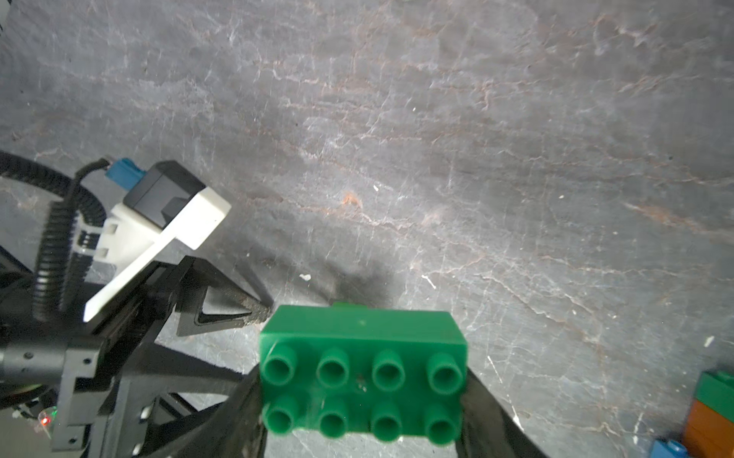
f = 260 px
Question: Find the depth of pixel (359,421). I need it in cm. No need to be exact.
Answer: 8

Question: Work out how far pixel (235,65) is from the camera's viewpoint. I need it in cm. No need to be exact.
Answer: 25

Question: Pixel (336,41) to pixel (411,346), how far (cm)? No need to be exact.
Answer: 25

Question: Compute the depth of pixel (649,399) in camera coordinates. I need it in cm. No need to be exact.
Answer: 20

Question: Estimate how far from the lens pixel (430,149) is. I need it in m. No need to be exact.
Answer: 0.22

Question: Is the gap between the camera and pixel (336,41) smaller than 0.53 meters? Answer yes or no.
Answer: Yes

